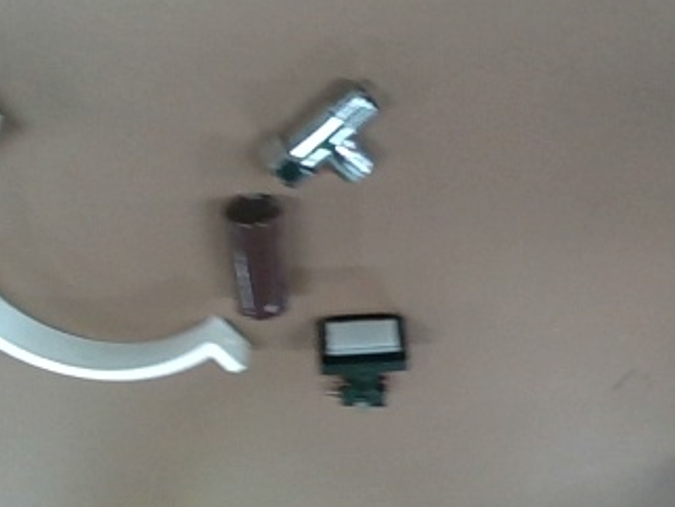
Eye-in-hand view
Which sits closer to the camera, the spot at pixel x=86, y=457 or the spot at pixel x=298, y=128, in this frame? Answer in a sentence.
The spot at pixel x=298, y=128 is closest.
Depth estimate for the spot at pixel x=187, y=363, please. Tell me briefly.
Estimated at 460 millimetres.
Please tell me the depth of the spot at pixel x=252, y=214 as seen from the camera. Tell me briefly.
417 millimetres from the camera.
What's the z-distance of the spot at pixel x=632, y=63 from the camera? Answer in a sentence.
That's 393 millimetres.
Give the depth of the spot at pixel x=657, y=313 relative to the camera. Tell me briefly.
About 483 millimetres.
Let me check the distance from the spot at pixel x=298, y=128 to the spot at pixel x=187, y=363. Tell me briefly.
Somewhere around 147 millimetres.
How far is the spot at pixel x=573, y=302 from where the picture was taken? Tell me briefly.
Somewhere near 476 millimetres.
